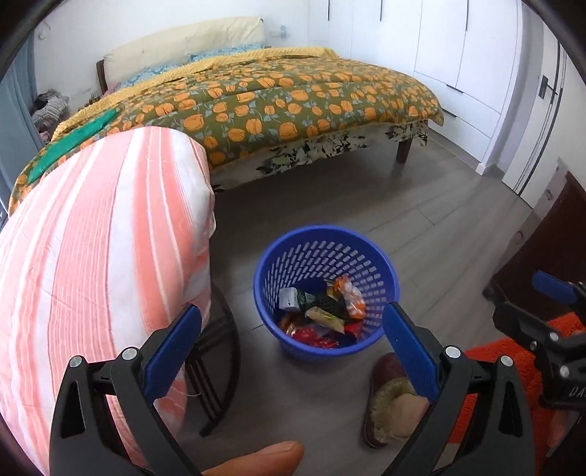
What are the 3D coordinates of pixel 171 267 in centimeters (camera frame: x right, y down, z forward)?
(-8.3, 1.5, 13.7)

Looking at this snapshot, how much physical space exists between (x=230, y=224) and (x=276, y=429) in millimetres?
675

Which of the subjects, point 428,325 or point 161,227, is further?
point 428,325

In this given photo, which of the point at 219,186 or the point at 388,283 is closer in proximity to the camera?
the point at 388,283

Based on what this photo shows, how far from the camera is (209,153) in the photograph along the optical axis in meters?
0.475

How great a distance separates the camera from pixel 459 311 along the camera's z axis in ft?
1.875

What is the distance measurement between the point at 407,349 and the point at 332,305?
43.6 cm

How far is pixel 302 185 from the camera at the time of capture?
36.56 inches

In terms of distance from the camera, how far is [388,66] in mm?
1323

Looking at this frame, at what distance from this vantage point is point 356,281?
1.646ft

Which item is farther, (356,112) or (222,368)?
(356,112)

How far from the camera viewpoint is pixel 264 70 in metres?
0.664

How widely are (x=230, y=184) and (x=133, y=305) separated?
0.604 meters

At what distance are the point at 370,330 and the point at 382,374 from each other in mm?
158

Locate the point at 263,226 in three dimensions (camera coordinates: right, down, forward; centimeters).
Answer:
(-10.2, -6.6, 78.2)

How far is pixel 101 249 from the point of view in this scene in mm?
143

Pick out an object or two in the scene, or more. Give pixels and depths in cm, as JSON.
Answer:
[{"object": "bed", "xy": [278, 99], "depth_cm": 50.8}, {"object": "floor", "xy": [366, 205], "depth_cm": 85.7}, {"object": "striped pink cloth", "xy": [103, 264], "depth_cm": 13.3}, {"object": "blue basket", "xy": [325, 291], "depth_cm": 55.4}]

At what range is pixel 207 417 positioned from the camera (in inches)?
16.20
